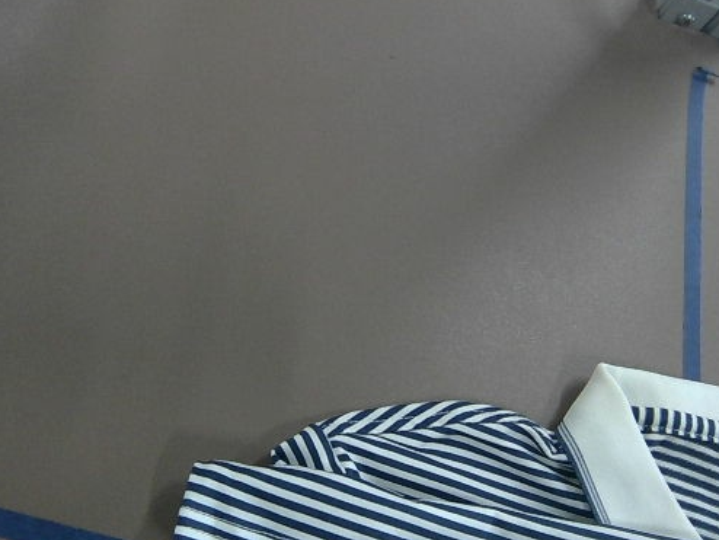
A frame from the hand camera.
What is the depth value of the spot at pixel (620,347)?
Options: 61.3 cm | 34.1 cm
34.1 cm
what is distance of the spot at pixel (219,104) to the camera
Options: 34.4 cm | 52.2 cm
34.4 cm
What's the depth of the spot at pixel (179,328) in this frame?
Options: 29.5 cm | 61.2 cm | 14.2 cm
29.5 cm
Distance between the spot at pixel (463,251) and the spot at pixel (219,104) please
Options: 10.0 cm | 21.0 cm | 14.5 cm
14.5 cm
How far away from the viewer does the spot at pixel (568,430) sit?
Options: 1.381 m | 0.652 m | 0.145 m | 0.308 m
0.308 m
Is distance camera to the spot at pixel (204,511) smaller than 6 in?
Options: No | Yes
No
